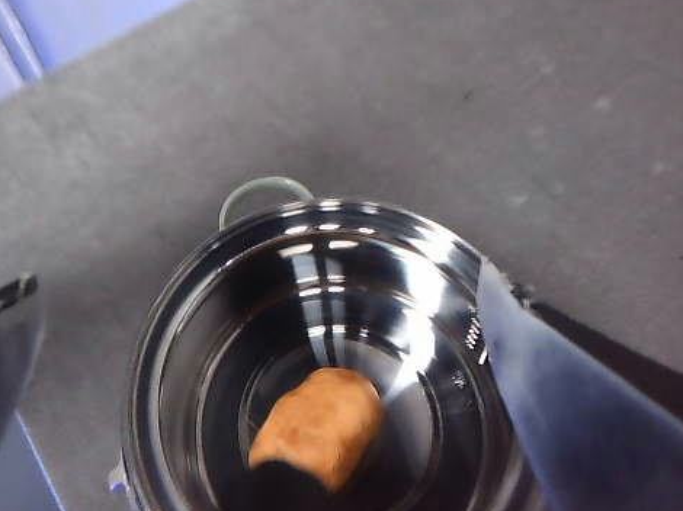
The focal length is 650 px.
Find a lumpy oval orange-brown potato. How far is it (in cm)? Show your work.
Position in the image: (318, 428)
Opposite edges: (276, 403), (362, 453)
Span in the image = √((362 - 276)² + (453 - 403)²) = 99 px
True span ≈ 5.7 cm
Depth = focal length × true span / span in the image = 650 × 5.7 / 99 = 37.4 cm
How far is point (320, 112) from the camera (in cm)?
65.9
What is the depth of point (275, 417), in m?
0.393
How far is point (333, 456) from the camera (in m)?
0.373
